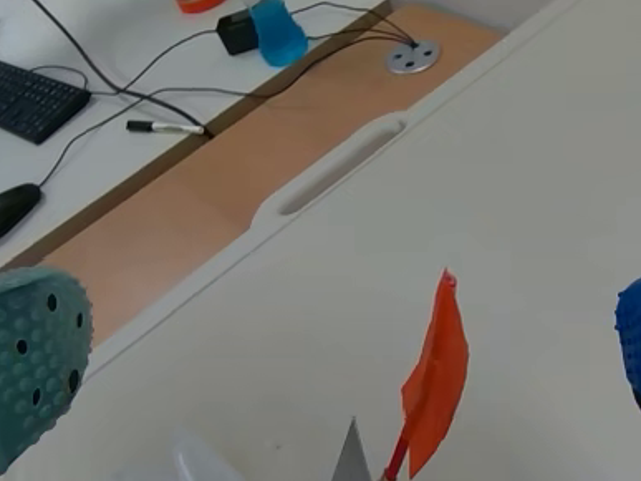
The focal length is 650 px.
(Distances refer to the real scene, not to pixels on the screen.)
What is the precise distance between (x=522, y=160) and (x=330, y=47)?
2.069ft

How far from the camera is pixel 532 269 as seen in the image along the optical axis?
12.60 inches

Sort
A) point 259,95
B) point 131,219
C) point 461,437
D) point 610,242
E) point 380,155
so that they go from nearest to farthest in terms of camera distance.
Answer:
point 461,437, point 610,242, point 380,155, point 131,219, point 259,95

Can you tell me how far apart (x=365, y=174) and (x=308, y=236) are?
55 millimetres

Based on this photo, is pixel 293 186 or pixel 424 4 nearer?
pixel 293 186

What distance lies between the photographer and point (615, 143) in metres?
0.35

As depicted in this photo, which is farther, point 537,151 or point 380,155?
point 380,155

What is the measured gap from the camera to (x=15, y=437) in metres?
0.10

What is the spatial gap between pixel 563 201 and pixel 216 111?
657 millimetres

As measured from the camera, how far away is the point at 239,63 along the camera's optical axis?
98.7 centimetres

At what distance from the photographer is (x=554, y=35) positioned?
437 millimetres

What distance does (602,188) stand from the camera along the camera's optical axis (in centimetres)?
33.7

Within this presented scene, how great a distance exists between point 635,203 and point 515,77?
13.6cm

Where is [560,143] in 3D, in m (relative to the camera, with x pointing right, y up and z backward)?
(0.141, 0.057, -0.370)

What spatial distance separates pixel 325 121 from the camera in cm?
84.2

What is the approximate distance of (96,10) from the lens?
129.3 centimetres

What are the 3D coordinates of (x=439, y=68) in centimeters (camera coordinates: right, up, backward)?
(15.3, 22.0, -83.3)
